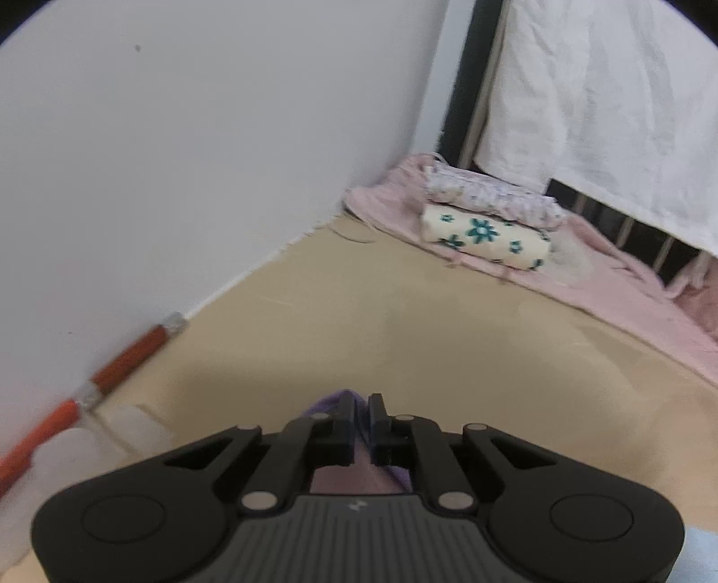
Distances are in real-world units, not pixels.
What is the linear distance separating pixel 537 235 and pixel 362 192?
231 mm

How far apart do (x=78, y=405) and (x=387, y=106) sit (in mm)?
525

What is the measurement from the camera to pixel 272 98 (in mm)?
195

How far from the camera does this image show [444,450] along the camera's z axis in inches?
3.12

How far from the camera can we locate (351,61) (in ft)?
0.884

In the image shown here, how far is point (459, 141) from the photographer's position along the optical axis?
62.9cm

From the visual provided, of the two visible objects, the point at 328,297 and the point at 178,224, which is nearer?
the point at 178,224

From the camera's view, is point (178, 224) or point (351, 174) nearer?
point (178, 224)

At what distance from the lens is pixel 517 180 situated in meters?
0.524

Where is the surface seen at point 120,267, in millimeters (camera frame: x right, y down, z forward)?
(-121, -29, 137)

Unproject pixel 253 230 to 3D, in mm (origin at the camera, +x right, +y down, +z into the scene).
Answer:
(-84, -74, 251)

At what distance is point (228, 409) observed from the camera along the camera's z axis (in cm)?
16.0

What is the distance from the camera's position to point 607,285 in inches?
15.96

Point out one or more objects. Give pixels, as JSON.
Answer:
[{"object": "purple-trimmed garment", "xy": [330, 401]}]

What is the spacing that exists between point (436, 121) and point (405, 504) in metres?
0.812

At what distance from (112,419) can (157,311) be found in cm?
7.3

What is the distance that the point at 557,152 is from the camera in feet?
1.543

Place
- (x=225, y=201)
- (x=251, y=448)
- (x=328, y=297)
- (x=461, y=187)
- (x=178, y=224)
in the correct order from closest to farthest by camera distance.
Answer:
(x=251, y=448)
(x=178, y=224)
(x=225, y=201)
(x=328, y=297)
(x=461, y=187)
